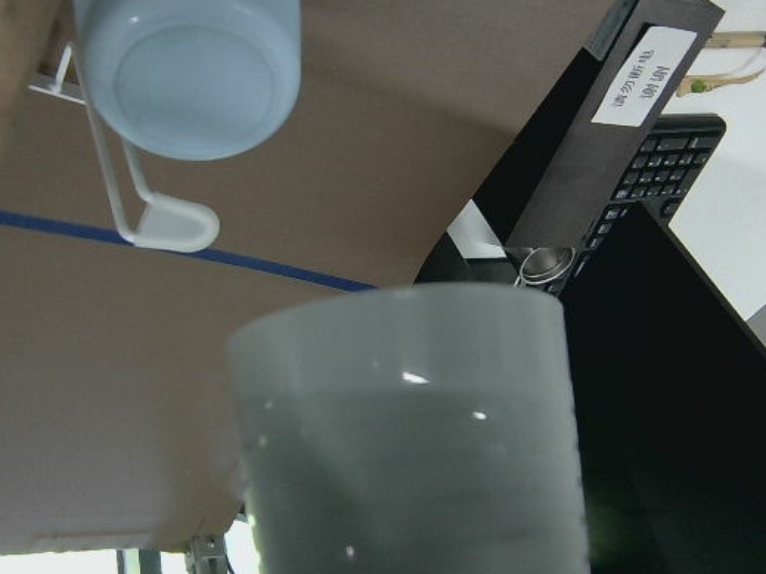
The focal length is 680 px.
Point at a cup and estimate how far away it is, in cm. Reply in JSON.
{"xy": [411, 459], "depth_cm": 10.5}
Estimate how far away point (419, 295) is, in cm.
10.9
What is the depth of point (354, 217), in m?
0.457
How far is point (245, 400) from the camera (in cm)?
12.3
